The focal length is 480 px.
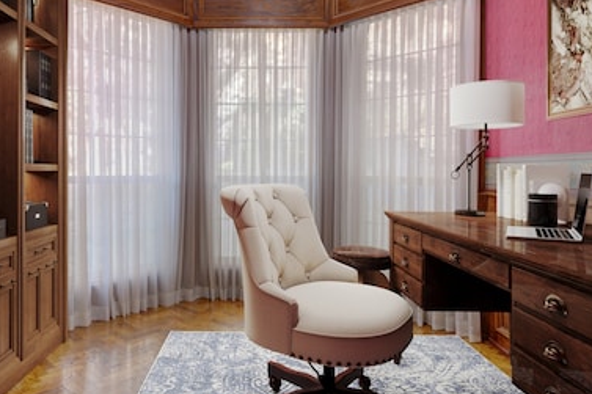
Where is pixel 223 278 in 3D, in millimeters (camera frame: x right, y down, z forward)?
(-638, 699, 4164)

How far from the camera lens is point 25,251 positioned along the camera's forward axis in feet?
8.41

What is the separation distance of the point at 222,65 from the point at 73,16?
125 centimetres

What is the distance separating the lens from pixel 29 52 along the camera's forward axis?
9.10 ft

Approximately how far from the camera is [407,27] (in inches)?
142

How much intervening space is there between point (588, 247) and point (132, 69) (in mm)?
3191

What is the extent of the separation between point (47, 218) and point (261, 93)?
1.99 m

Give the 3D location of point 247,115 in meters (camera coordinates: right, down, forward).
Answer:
(-0.43, -0.71, 4.07)

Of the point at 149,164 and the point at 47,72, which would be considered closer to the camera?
the point at 47,72

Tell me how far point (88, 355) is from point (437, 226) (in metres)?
2.19

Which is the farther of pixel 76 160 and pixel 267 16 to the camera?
pixel 267 16

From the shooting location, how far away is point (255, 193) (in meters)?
2.24

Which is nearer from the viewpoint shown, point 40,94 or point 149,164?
point 40,94

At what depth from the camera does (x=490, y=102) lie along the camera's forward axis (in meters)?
2.46

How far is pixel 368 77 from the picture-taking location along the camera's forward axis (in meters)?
3.87

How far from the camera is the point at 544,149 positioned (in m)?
2.74

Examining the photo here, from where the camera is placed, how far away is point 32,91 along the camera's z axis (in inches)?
109

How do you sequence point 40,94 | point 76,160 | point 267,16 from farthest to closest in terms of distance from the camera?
point 267,16 → point 76,160 → point 40,94

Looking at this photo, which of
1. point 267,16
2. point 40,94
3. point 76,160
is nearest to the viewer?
point 40,94

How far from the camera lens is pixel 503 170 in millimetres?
2612

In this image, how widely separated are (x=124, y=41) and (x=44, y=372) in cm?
237

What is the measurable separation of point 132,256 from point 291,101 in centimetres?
183

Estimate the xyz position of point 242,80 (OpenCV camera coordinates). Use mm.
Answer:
(-469, -1005, 4059)
